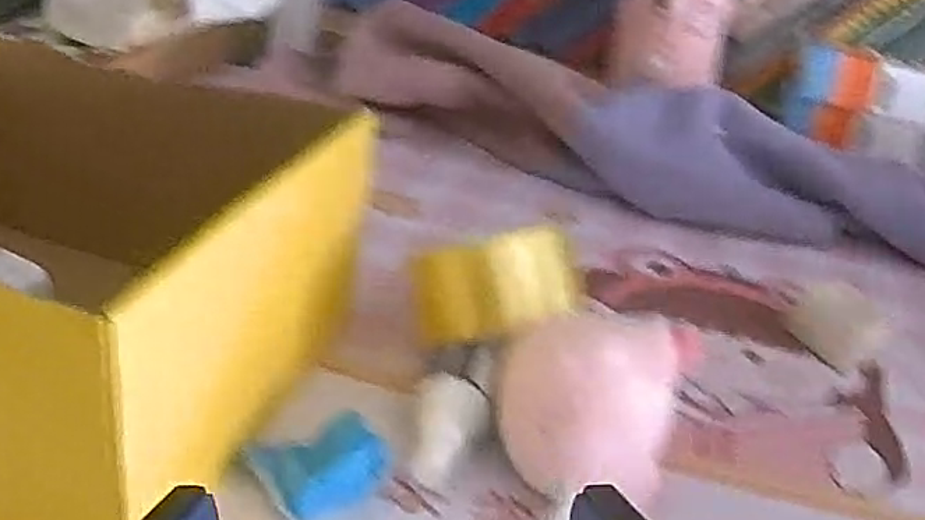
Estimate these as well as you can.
**Question:** Scanning this image left to right, as in English, would you reach the yellow cardboard box located at 225,272 before or after the centre?
**Answer:** before

**Question:** If the two vertical halves of the frame changed places, would the yellow cardboard box located at 225,272 be found to the right of the centre line?
**Answer:** yes

**Question:** If the length of the pink plush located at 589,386 is found by multiplying the length of the yellow cardboard box located at 225,272 by some factor, would a factor smaller than 1 be wrong?
**Answer:** no

**Question:** If the robot must push one through a tight opening, which is the safer choice, the pink plush or the yellow cardboard box located at 225,272?
**Answer:** the pink plush

